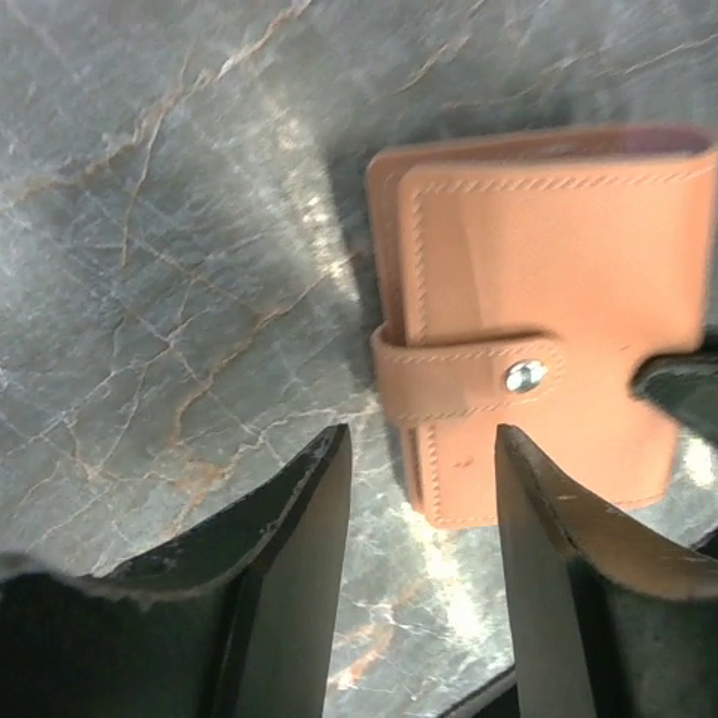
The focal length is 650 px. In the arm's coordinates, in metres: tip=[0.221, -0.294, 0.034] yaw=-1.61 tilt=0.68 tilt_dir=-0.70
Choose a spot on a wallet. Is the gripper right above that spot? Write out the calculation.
Wallet: pixel (540, 228)
Going straight down, the gripper lands at: (400, 421)
Offset right in the picture ≈ 0.024 m
Offset up in the picture ≈ 0.048 m
Picture right, in the arm's axes = (cos(yaw), sin(yaw)) = (cos(-1.61), sin(-1.61)) = (-0.039, -0.999)
Picture up, in the arm's axes = (-sin(yaw), cos(yaw)) = (0.999, -0.039)
Move = offset right × picture right + offset up × picture up = 0.024 × (-0.039, -0.999) + 0.048 × (0.999, -0.039) = (0.047, -0.026) m
Target = tip + move = (0.221, -0.294) + (0.047, -0.026) = (0.268, -0.320) m
Length of the move = √(0.047² + (-0.026)²) = 0.054 m
Lined up (within 0.02 m)? 0.054 ≥ 0.02, so no
